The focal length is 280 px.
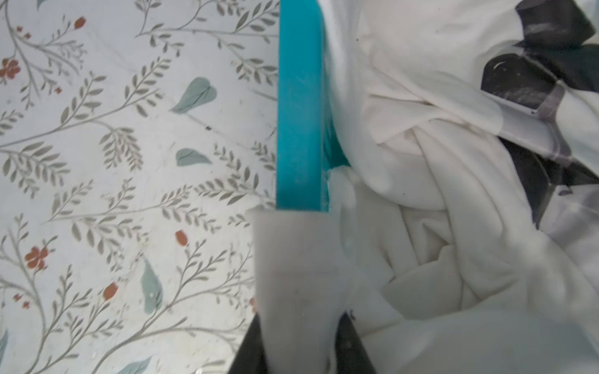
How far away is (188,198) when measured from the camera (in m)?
0.180

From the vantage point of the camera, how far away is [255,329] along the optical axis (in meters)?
0.075

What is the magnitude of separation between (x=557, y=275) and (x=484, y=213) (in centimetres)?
5.7

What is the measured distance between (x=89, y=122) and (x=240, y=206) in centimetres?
10.9

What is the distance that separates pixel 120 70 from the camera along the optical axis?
0.585 ft

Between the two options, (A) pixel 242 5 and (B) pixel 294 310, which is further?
(A) pixel 242 5

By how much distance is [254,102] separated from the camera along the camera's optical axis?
184 millimetres

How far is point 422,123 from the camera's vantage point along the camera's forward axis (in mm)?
173

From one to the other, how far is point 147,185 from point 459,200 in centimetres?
19.8

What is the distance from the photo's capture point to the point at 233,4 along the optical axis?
0.605 ft

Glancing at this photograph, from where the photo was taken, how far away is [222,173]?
181mm

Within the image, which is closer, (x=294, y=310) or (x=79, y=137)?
(x=294, y=310)

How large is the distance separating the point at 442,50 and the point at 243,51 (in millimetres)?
134

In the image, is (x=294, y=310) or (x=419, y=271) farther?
(x=419, y=271)

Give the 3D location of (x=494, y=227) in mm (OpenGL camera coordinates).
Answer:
(124, -23, -176)

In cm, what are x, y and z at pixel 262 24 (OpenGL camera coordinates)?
(-2.6, 10.7, -18.6)

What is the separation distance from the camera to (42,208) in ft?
0.567

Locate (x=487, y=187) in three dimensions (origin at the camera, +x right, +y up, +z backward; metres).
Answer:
(0.118, 0.000, -0.172)

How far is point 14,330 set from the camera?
0.560 feet

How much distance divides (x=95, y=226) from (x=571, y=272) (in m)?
0.296

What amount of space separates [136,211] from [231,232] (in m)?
0.060
